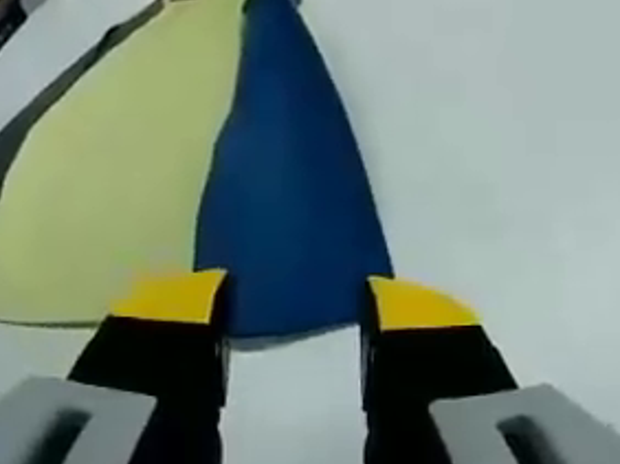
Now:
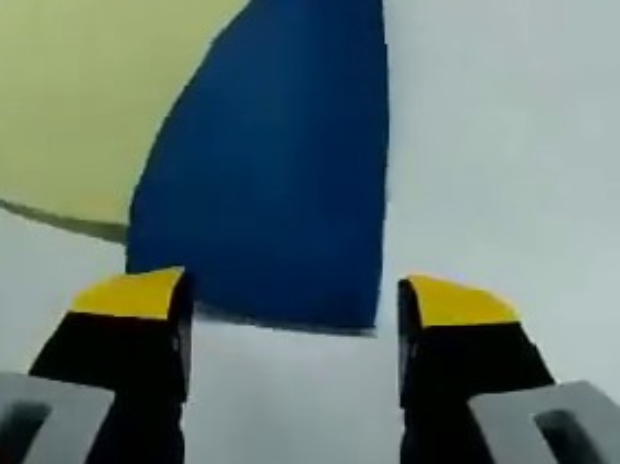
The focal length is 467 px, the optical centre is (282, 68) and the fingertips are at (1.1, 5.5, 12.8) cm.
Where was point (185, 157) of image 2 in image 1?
[222, 247]
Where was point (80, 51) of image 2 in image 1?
[103, 194]
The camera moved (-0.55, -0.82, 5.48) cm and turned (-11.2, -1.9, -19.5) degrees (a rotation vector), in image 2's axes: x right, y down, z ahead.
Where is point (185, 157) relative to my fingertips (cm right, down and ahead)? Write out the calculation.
Match in image 1: (222, 247)
Lens distortion: too large to triangulate
Estimated depth: about 17.1 cm
Right of the camera = (x - centre x) * depth / focal length = (185 - 282) * 17.1 / 467 = -3.6 cm
Down from the camera = (y - centre y) * depth / focal length = (157 - 68) * 17.1 / 467 = 3.3 cm
Offset = (right, down, depth) - fingertips = (-3.6, 3.3, 17.1) - (1.1, 5.5, 12.8) = (-4.7, -2.2, 4.3) cm
Would closing now pinch that exact spot? no
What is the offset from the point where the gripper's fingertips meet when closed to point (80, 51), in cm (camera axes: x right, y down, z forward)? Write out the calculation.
Match in image 1: (103, 194)
Lens distortion: too large to triangulate
Estimated depth: about 27.5 cm
Right of the camera: about -12.8 cm
Down from the camera: about -1.0 cm
Offset = (right, down, depth) - fingertips = (-12.8, -1.0, 27.5) - (1.1, 5.5, 12.8) = (-13.9, -6.5, 14.7) cm
Would closing now pinch that exact spot? no
